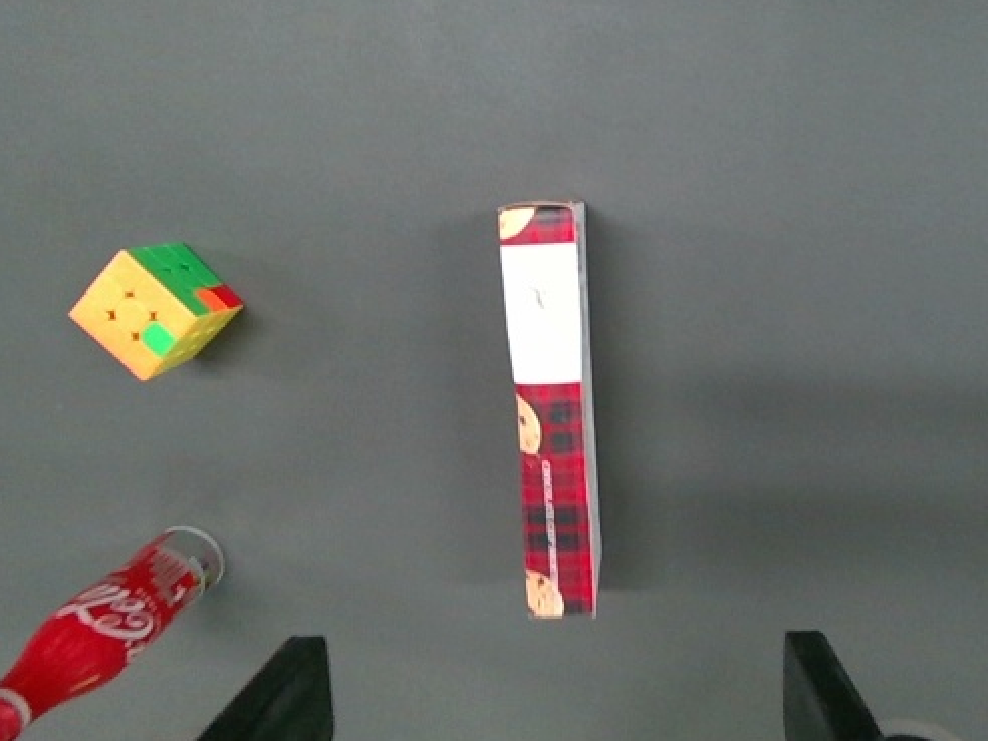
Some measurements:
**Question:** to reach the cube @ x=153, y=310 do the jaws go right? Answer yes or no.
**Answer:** No

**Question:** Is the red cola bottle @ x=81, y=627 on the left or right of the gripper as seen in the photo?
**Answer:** The red cola bottle @ x=81, y=627 lies to the gripper's left.

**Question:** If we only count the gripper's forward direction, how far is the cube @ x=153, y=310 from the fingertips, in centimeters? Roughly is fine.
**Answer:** The forward distance from the fingertips along the gripper's pointing direction to the cube @ x=153, y=310 is 31 centimeters.

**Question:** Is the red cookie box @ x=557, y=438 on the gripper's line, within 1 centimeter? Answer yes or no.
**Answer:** No

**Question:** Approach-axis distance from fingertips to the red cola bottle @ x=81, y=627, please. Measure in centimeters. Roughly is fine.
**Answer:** Counting only the direction the gripper points, the red cola bottle @ x=81, y=627 is ahead of the jaw tips by 27 centimeters.

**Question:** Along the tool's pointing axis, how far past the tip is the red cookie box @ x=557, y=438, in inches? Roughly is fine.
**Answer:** Measured along the approach axis, the fingertips are short of the red cookie box @ x=557, y=438 by 10 inches.

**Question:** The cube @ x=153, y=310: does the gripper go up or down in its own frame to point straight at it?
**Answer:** To aim directly at the cube @ x=153, y=310, the end effector must shift, in its own frame, up.

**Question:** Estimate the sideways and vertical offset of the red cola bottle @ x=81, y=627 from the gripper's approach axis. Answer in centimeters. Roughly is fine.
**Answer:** In the gripper's frame, pointing the fingers straight at the red cola bottle @ x=81, y=627 calls for a shift of 29 centimeters left and 13 centimeters down.

